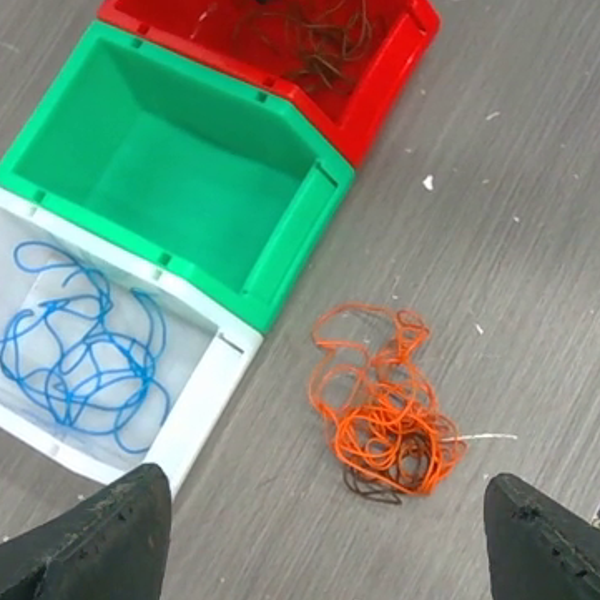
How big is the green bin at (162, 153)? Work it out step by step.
True span ≈ 18.5 cm
Opposite edges: (48, 90), (316, 241)
Span in the image = sqrt((316 - 48)^2 + (241 - 90)^2) = 308 px
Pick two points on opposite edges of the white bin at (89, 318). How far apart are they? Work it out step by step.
True span ≈ 11.9 cm
Opposite edges: (19, 437), (128, 253)
Span in the image = sqrt((128 - 19)^2 + (437 - 253)^2) = 214 px
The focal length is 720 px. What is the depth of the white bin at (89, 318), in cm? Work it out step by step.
Distance from the camera = focal length * true span / span in the image = 720 * 11.9 / 214 = 40.0 cm
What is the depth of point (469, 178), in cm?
48.0
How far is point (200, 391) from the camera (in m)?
0.426
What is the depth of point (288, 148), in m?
0.448
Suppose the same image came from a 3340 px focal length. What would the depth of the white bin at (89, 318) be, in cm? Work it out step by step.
Distance from the camera = focal length * true span / span in the image = 3340 * 11.9 / 214 = 185.7 cm
